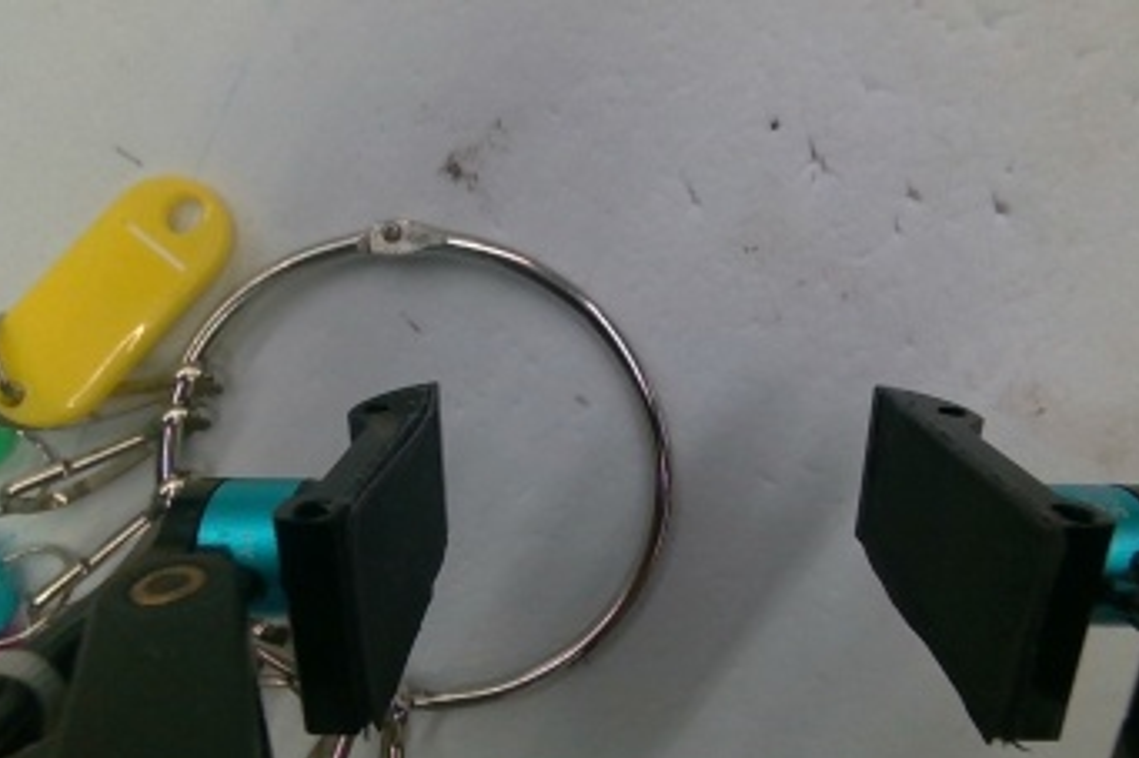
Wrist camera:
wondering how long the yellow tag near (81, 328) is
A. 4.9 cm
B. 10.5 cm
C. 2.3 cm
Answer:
A.
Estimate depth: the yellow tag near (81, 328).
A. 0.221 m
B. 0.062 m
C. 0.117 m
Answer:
C.
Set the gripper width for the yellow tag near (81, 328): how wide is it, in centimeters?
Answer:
2.0 cm
